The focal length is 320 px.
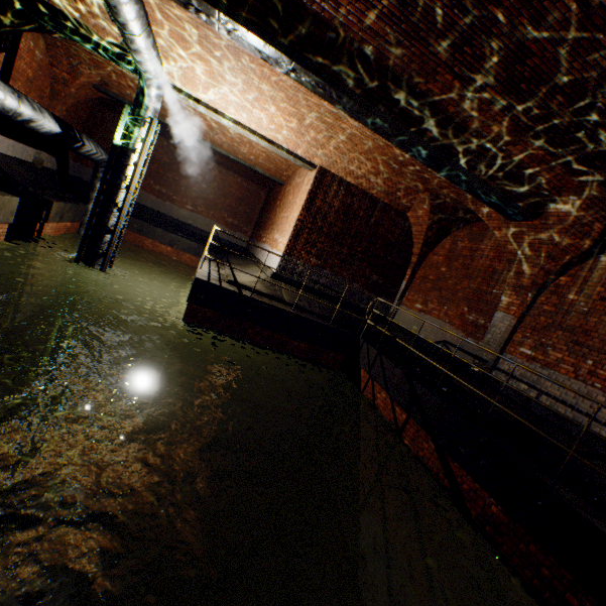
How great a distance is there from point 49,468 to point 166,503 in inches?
105

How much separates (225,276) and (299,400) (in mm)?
4501

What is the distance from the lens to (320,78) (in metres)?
5.42

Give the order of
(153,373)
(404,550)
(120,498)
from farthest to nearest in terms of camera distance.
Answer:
(153,373), (120,498), (404,550)

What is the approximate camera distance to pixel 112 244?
30.8 ft

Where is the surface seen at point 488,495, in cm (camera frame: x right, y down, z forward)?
(289, 300, 493)

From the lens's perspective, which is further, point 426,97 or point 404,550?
point 404,550

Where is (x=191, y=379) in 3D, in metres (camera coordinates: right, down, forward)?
(-3.06, 2.10, 8.82)

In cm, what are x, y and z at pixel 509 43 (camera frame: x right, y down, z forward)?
(246, -309, 387)

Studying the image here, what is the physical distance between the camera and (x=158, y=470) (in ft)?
26.5

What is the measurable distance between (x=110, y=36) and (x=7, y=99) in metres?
3.43

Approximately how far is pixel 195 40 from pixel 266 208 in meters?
11.0

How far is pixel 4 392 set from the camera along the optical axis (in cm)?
864

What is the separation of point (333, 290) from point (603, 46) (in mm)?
8882

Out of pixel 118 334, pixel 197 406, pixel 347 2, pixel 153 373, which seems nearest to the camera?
pixel 347 2

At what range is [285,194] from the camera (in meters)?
14.1

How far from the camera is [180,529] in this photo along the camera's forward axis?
7139 mm

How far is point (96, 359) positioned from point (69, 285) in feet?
13.5

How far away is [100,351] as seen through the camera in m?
13.0

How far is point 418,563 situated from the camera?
5.57 m

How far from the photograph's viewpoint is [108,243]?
9345 mm

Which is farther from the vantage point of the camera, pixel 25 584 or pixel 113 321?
pixel 113 321

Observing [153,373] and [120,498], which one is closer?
[120,498]
